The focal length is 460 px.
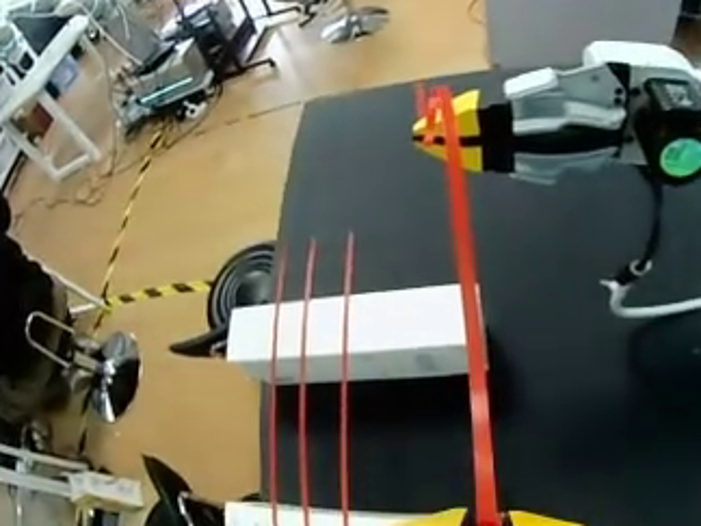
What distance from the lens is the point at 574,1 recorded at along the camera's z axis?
1.423 meters

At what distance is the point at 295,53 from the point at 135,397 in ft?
6.314

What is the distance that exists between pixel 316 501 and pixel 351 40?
7.785 ft

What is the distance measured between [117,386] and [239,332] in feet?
5.133

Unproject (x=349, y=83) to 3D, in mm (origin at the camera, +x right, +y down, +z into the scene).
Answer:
(-50, -865, 2121)

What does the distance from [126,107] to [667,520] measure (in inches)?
125.43

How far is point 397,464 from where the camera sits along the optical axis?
481 mm

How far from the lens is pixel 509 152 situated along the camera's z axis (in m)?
0.274

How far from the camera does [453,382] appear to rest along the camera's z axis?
50.2 centimetres

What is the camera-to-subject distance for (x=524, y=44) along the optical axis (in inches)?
65.13

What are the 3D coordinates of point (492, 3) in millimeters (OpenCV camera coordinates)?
(462, -1022, 1517)

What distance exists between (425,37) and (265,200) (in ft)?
3.761

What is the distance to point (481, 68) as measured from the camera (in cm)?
188.9

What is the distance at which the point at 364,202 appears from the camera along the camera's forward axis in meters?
0.677

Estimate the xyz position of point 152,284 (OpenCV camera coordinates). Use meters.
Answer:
(-0.900, 0.069, 1.922)

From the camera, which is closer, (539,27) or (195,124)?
(539,27)

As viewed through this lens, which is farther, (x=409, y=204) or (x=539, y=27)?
(x=539, y=27)

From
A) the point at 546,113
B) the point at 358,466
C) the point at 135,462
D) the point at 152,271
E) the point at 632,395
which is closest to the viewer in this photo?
the point at 546,113

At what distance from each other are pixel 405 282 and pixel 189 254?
1.539 metres

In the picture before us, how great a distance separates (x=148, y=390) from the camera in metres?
1.673

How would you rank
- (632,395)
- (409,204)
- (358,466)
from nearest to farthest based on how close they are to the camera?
1. (632,395)
2. (358,466)
3. (409,204)

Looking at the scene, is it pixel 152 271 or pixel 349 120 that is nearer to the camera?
pixel 349 120

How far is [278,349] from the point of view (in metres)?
0.477
